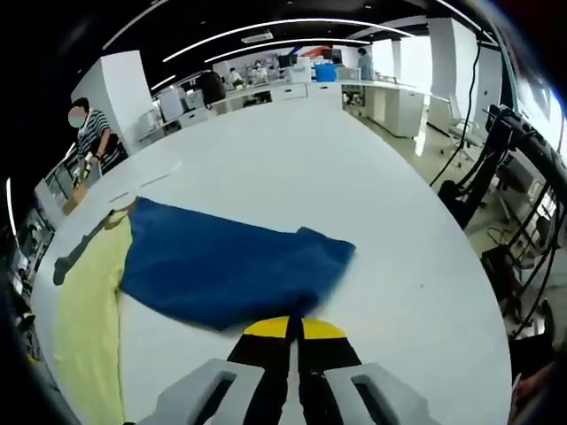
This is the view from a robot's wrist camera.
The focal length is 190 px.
Which one is closer up, the blue sleeve located at <221, 266> or the spot at pixel <429, 301>? the spot at pixel <429, 301>
Camera distance of the spot at pixel <186, 100>? No need to be exact. Spell it out. one hundred sixty-two centimetres
How far off is the spot at pixel <229, 352> from whoever took this picture? No need to be exact. Spell it out. eleven centimetres
How long would a straight line from the spot at pixel <429, 301> to the blue sleeve located at <221, 266> be? No need to be exact. Spell it out. eighteen centimetres
What is the distance between the spot at pixel <187, 209> and the spot at pixel <229, 352>, measured point to point? No need to be exact. Spell it out. twenty centimetres
Estimate the distance that separates the spot at pixel <186, 100> and the spot at pixel <177, 114>. No need to be exact. Spell it out. twenty-one centimetres
closer to camera: the spot at pixel <177, 114> or the spot at pixel <264, 362>? the spot at pixel <264, 362>
Depth of the spot at pixel <213, 312> from the viewer? No need to be exact. Spell it out. thirteen centimetres
